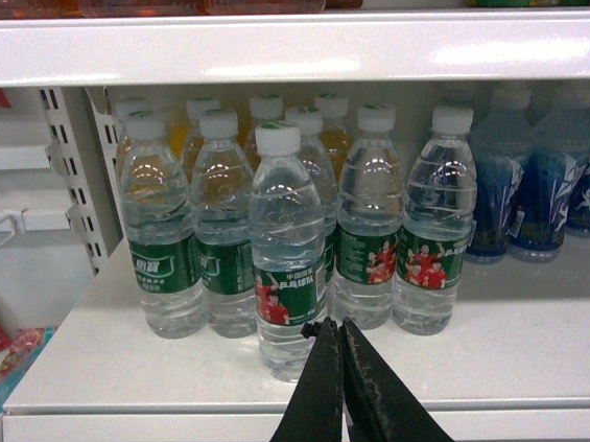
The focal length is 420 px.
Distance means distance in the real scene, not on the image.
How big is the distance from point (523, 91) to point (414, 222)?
0.223m

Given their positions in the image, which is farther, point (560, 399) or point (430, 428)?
point (560, 399)

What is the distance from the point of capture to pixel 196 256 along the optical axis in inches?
15.91

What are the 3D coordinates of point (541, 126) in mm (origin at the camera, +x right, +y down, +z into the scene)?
(288, -110, 489)

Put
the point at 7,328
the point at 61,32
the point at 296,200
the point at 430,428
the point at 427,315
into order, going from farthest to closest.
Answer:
the point at 7,328 > the point at 427,315 > the point at 296,200 > the point at 61,32 > the point at 430,428

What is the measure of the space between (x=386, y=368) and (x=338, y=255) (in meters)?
0.330

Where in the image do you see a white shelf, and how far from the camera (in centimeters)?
(538, 365), 38.8 centimeters

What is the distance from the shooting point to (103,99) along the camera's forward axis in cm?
55.8

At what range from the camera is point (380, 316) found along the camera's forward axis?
43.0 centimetres

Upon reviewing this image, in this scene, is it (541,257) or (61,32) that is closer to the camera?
(61,32)

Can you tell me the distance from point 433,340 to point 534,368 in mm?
92

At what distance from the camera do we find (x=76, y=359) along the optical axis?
0.401 meters

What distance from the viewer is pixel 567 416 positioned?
350 millimetres

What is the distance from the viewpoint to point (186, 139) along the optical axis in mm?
421

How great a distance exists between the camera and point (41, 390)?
0.369m

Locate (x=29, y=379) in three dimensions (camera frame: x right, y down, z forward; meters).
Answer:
(-0.248, 0.149, 0.381)

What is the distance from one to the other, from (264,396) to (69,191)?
456 millimetres

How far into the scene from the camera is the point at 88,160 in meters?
0.621
